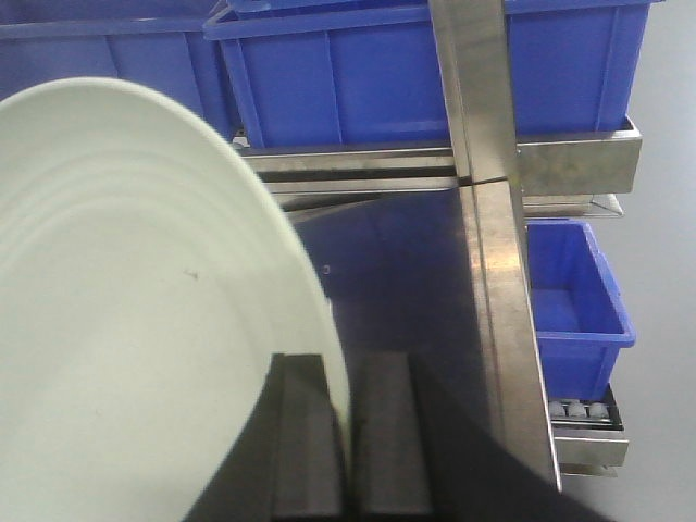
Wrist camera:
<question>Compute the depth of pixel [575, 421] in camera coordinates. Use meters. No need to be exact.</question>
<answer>~1.01 meters</answer>
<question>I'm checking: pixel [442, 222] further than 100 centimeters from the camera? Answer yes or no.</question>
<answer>no</answer>
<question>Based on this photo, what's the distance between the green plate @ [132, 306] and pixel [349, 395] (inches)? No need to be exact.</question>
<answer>~3 inches</answer>
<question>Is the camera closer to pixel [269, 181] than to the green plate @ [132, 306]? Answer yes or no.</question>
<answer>no</answer>
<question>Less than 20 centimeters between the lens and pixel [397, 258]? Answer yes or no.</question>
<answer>no</answer>
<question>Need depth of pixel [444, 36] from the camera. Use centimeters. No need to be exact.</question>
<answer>~49 centimeters</answer>
